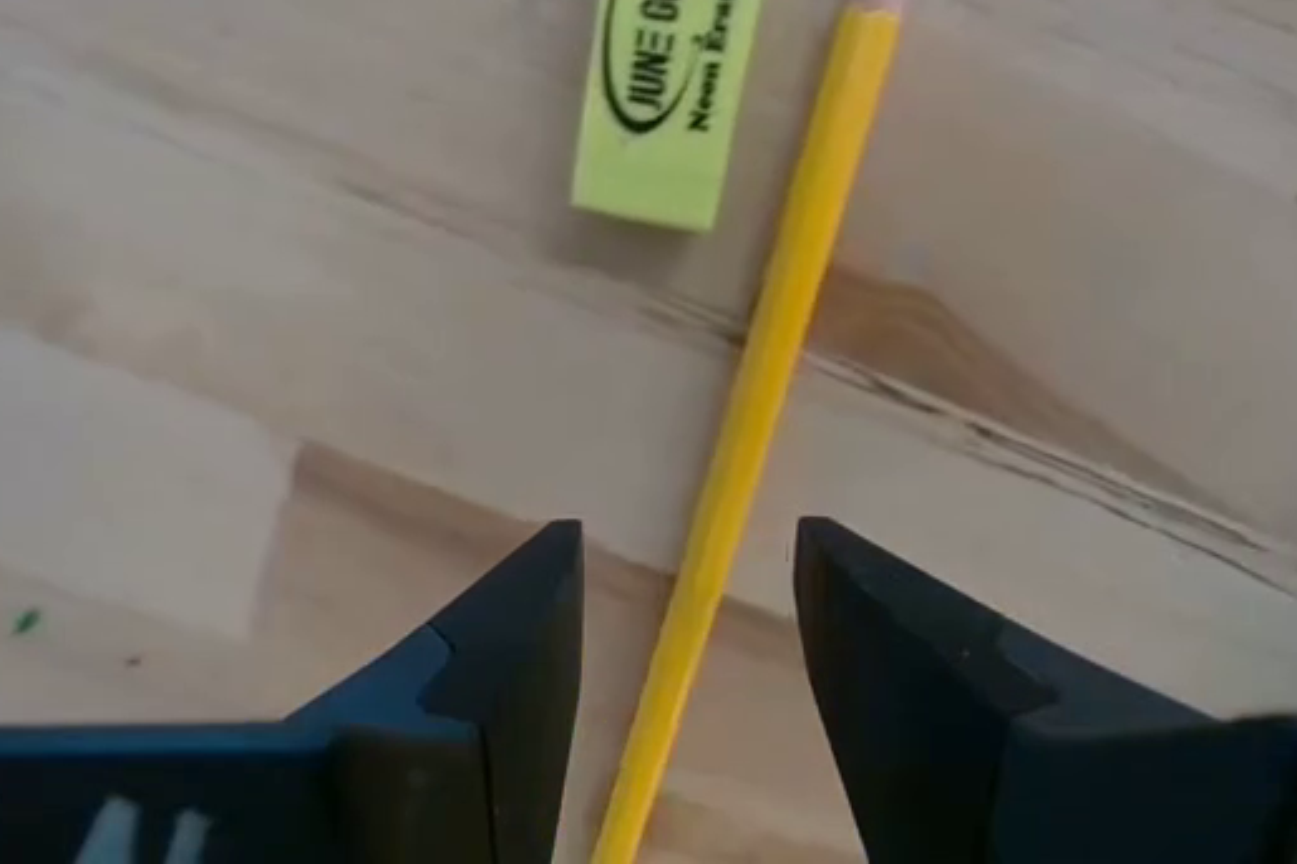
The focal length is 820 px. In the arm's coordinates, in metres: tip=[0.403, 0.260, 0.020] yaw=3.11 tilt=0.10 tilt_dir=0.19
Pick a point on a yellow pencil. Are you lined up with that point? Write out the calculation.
Yellow pencil: pixel (771, 363)
Spot straight below the gripper: (703, 495)
Offset right in the picture ≈ 0.009 m
Offset up in the picture ≈ 0.021 m
Picture right, in the arm's axes = (cos(yaw), sin(yaw)) = (cos(3.11), sin(3.11)) = (-1.000, 0.032)
Picture up, in the arm's axes = (-sin(yaw), cos(yaw)) = (-0.032, -1.000)
Move = offset right × picture right + offset up × picture up = 0.009 × (-1.000, 0.032) + 0.021 × (-0.032, -1.000) = (-0.010, -0.021) m
New position = tip + move = (0.403, 0.260) + (-0.010, -0.021) = (0.393, 0.239) m
Distance to move = √((-0.010)² + (-0.021)²) = 0.023 m
Lined up (within 0.02 m)? 0.023 ≥ 0.02, so no
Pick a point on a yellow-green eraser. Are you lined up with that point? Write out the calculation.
Yellow-green eraser: pixel (671, 84)
Spot straight below the gripper: (703, 495)
Offset right in the picture ≈ -0.007 m
Offset up in the picture ≈ 0.058 m
Picture right, in the arm's axes = (cos(yaw), sin(yaw)) = (cos(3.11), sin(3.11)) = (-1.000, 0.032)
Picture up, in the arm's axes = (-sin(yaw), cos(yaw)) = (-0.032, -1.000)
Move = offset right × picture right + offset up × picture up = -0.007 × (-1.000, 0.032) + 0.058 × (-0.032, -1.000) = (0.005, -0.058) m
New position = tip + move = (0.403, 0.260) + (0.005, -0.058) = (0.408, 0.202) m
Distance to move = √(0.005² + (-0.058)²) = 0.058 m
Lined up (within 0.02 m)? 0.058 ≥ 0.02, so no
